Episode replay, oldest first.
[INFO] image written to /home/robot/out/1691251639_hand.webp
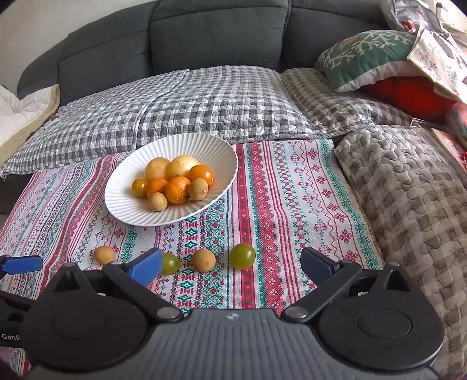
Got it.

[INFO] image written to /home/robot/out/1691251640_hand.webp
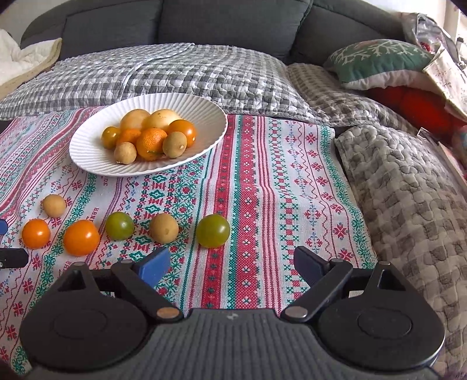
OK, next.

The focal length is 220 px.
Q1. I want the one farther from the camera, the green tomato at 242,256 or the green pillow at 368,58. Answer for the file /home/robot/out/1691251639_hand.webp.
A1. the green pillow

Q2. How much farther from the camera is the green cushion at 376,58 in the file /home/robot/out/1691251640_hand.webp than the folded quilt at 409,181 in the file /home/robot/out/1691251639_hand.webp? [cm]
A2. 9.1 cm

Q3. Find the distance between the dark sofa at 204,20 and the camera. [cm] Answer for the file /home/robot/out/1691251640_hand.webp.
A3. 62.4 cm

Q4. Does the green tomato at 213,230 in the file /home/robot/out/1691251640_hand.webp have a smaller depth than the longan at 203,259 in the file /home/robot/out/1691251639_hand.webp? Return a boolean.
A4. true

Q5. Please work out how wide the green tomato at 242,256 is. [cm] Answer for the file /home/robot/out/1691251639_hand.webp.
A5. 2.9 cm

